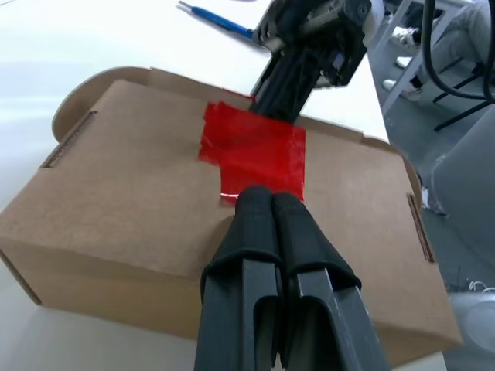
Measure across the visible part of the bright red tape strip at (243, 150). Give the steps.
Physical size ~ 4.7 cm
Edge pixels: (200, 149), (305, 153)
Size in the image = sqrt((305 - 200)**2 + (153 - 149)**2) = 105 px
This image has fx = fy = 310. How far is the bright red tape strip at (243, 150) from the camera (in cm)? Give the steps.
Distance from the camera = focal length * physical size / size in the image = 310 * 4.7 / 105 = 13.9 cm
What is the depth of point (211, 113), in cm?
14.3
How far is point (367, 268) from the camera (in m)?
0.106
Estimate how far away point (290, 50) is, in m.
0.167
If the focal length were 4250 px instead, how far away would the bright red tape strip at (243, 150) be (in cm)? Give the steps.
Distance from the camera = focal length * physical size / size in the image = 4250 * 4.7 / 105 = 190.2 cm
